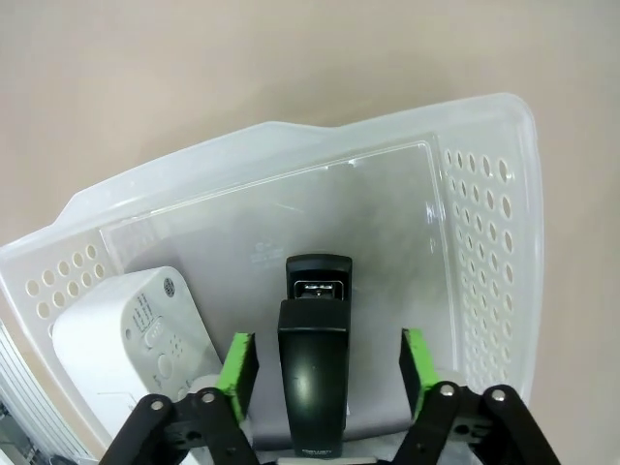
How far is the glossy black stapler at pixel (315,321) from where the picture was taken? About 0.132 metres.
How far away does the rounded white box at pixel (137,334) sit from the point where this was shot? About 0.130 metres.
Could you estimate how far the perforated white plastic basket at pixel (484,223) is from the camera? About 0.123 metres.
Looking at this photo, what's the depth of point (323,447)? About 0.156 metres.
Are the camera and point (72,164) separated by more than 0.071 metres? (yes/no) Yes.
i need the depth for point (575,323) About 0.177 metres.
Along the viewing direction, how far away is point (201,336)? About 0.184 metres.
